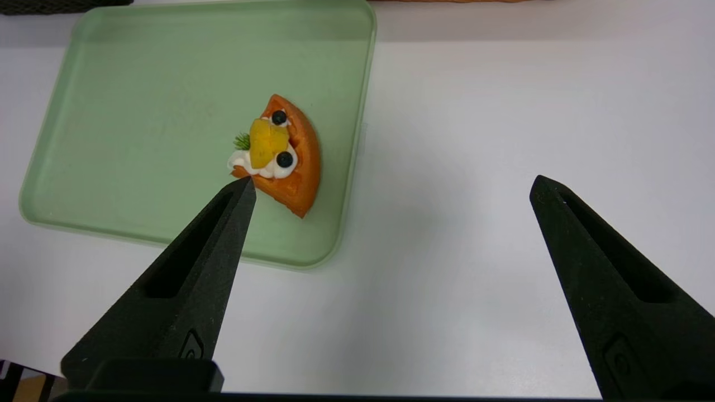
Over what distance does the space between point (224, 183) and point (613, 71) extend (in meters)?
0.361

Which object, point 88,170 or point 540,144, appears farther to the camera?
point 88,170

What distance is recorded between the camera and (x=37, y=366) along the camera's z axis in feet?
1.190

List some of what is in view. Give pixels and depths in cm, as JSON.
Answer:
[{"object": "waffle", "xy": [291, 167], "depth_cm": 29.5}, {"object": "tray", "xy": [139, 112], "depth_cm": 40.1}]

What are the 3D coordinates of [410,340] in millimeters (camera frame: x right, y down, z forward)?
(40, 109, 288)

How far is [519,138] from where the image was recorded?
304 mm

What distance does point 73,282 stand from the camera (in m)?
0.375

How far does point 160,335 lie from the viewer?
0.210 feet

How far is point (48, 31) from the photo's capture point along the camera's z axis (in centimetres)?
46.9

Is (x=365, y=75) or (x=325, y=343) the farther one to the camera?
(x=365, y=75)

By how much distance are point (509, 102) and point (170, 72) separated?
14.15 inches

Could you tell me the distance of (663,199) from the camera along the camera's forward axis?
0.885 ft

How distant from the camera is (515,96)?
1.024 ft

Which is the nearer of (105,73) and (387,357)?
(387,357)

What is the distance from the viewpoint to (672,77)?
28.7 cm

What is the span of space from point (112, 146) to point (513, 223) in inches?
16.57

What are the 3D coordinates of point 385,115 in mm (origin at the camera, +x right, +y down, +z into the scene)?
(23, -81, 336)

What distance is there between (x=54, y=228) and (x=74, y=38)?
24.4 cm
